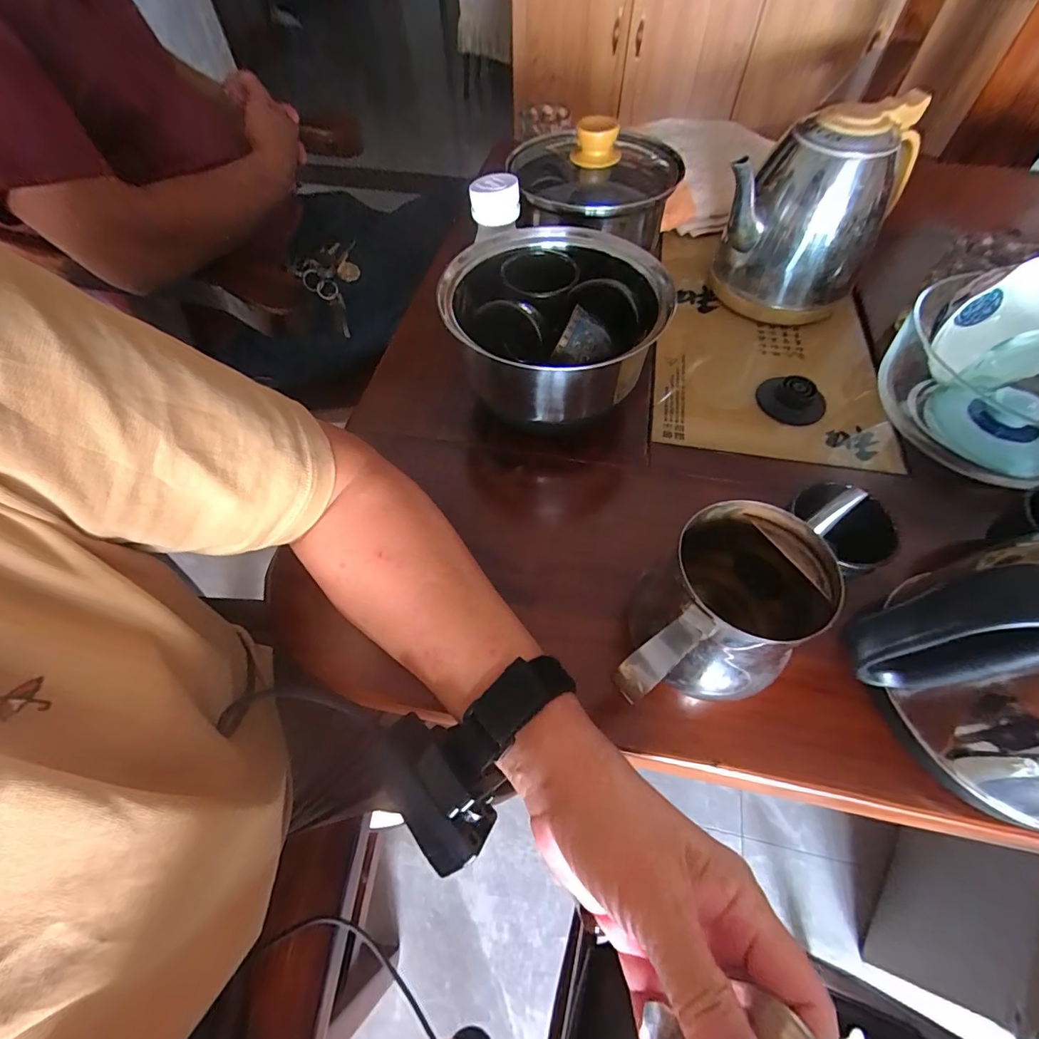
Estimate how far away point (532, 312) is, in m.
0.31
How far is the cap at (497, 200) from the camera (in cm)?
38.0
